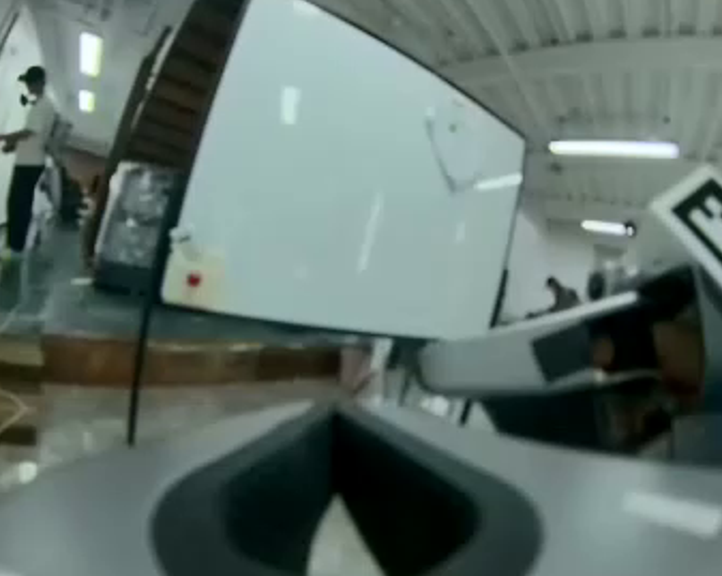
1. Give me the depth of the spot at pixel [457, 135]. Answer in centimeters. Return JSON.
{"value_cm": 101.9}
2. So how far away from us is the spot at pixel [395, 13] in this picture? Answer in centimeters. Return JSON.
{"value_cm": 196.7}
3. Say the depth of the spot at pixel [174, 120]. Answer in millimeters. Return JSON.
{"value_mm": 2543}
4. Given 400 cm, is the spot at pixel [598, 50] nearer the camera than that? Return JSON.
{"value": true}
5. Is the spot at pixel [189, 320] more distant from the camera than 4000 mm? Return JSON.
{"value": false}
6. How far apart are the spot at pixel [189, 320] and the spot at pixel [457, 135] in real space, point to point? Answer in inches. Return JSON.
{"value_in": 83.9}
